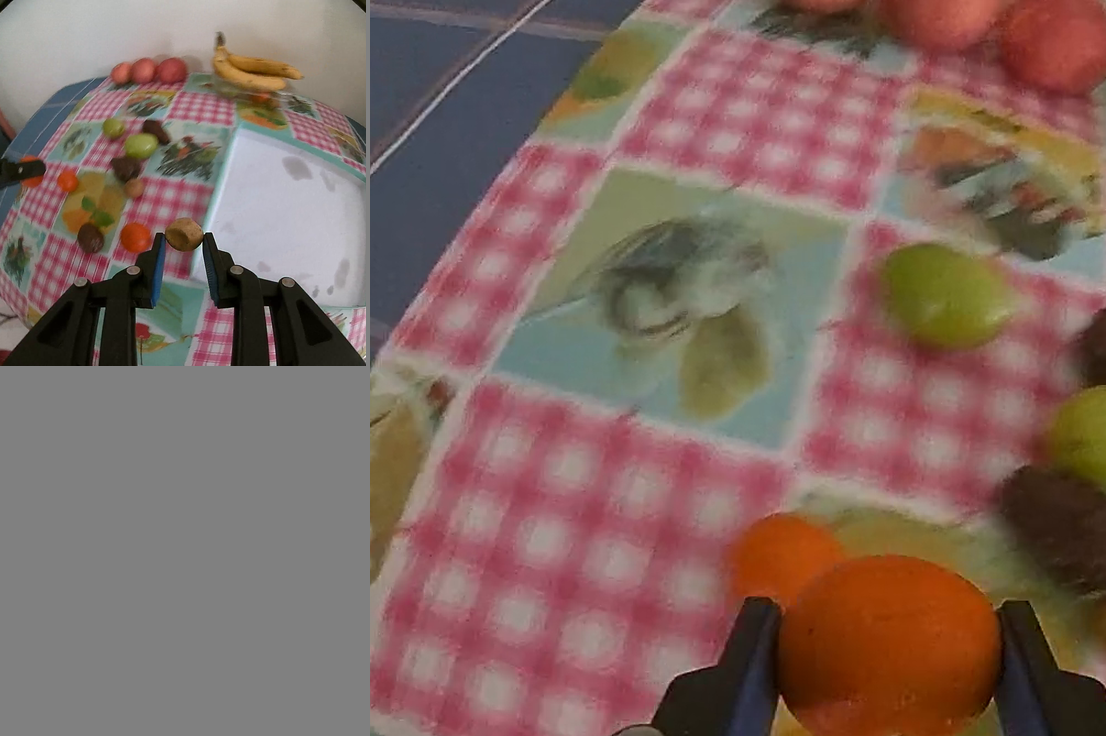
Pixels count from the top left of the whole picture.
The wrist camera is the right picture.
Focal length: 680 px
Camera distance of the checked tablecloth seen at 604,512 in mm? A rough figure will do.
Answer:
220 millimeters
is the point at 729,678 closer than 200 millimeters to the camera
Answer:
Yes
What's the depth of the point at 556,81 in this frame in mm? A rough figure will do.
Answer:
340 millimeters
